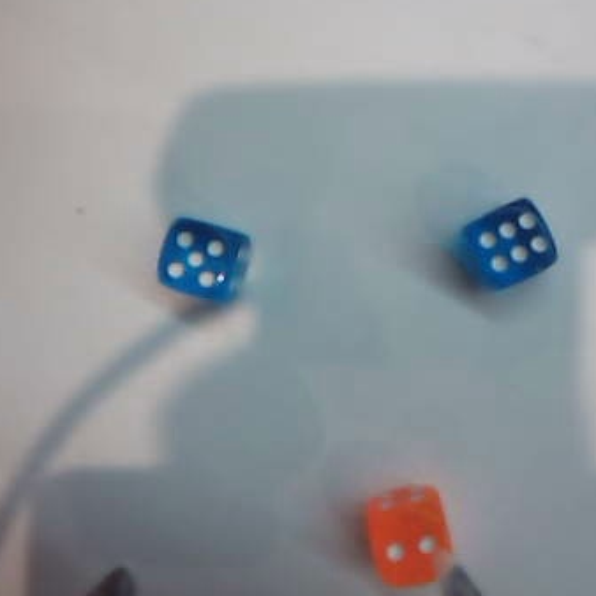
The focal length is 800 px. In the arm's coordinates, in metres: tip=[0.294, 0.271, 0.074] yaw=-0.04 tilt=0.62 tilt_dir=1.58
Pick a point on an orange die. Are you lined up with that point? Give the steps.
Orange die: at (411, 543)
Spot straight below the gripper: (322, 495)
Error right in the image ≈ 0.015 m
Error up in the image ≈ -0.004 m
Image right, in the arm's axes = (cos(yaw), sin(yaw)) = (cos(-0.04), sin(-0.04)) = (0.999, -0.040)
Image up, in the arm's axes = (-sin(yaw), cos(yaw)) = (0.040, 0.999)
Move = error right × image right + error up × image up = 0.015 × (0.999, -0.040) + (-0.004) × (0.040, 0.999) = (0.015, -0.005) m
Target = tip + move = (0.294, 0.271) + (0.015, -0.005) = (0.309, 0.266) m
Distance to move = √(0.015² + (-0.005)²) = 0.016 m
Lined up (within 0.02 m)? 0.016 < 0.02, so yes
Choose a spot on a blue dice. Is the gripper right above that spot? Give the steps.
Blue dice: at (203, 258)
Spot straight below the gripper: (322, 495)
Error right in the image ≈ -0.018 m
Error up in the image ≈ 0.037 m
Image right, in the arm's axes = (cos(yaw), sin(yaw)) = (cos(-0.04), sin(-0.04)) = (0.999, -0.040)
Image up, in the arm's axes = (-sin(yaw), cos(yaw)) = (0.040, 0.999)
Move = error right × image right + error up × image up = -0.018 × (0.999, -0.040) + 0.037 × (0.040, 0.999) = (-0.017, 0.038) m
Target = tip + move = (0.294, 0.271) + (-0.017, 0.038) = (0.277, 0.309) m
Distance to move = √((-0.017)² + 0.038²) = 0.042 m
Lined up (within 0.02 m)? 0.042 ≥ 0.02, so no
